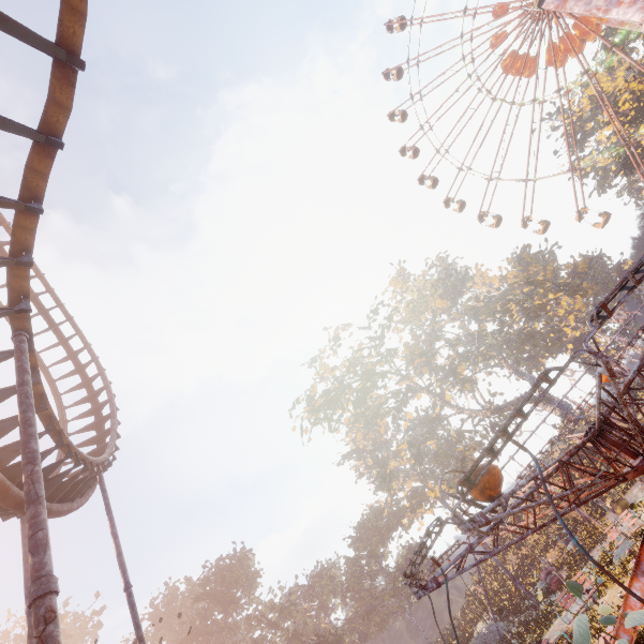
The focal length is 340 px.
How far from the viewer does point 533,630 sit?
17.2 meters

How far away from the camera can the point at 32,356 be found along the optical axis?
5865 mm

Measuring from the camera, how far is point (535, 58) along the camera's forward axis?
37004 millimetres

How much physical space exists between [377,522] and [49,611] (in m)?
64.4

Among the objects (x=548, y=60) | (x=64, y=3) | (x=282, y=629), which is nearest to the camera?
(x=64, y=3)

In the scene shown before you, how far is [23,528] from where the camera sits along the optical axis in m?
9.82

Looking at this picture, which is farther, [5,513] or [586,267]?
[586,267]

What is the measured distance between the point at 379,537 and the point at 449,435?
19.9m

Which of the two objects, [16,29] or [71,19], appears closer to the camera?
[16,29]

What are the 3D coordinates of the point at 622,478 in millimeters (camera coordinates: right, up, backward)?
(5824, -3040, -6671)

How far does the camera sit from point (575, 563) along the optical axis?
22.4 m

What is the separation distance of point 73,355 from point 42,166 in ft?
52.3

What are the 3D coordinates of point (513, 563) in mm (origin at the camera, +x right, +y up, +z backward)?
(17730, -22277, -31638)

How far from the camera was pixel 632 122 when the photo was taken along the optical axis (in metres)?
38.0

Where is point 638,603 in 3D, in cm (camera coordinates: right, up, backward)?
(647, -577, -702)

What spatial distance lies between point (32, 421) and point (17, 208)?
2.62 meters

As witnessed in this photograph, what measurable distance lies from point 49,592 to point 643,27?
167 feet

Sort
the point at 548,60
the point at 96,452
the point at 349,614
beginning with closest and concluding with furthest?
the point at 96,452 < the point at 548,60 < the point at 349,614

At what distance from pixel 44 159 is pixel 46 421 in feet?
17.9

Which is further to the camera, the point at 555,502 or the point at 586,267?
the point at 586,267

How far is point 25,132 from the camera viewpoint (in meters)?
3.90

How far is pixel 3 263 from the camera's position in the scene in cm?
441

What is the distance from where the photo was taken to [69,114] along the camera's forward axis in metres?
4.40
